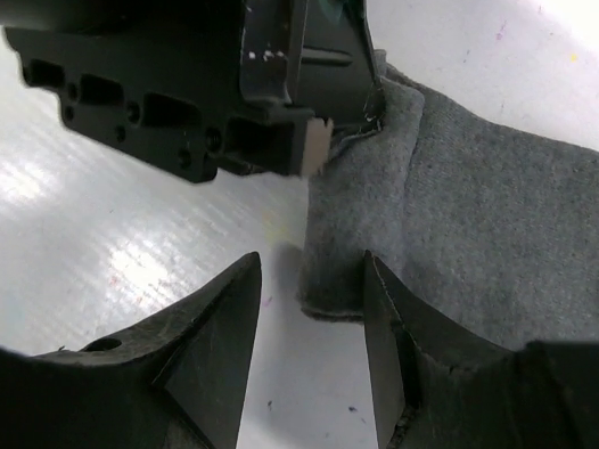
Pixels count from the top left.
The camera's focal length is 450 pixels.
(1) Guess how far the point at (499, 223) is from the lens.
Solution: The distance from the camera to the point at (499, 223) is 173 mm.
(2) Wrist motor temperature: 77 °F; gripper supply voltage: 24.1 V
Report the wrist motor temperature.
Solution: The wrist motor temperature is 77 °F.
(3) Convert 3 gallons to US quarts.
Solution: 3 gallons is equal to 12 US quarts.
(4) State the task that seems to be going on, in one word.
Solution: Folding
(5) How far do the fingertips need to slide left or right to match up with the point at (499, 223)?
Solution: Laterally, the point at (499, 223) lies away from the gripper tips by 72 mm to the right.
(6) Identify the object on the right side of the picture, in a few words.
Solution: A folded gray cloth
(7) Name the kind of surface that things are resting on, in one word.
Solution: Table
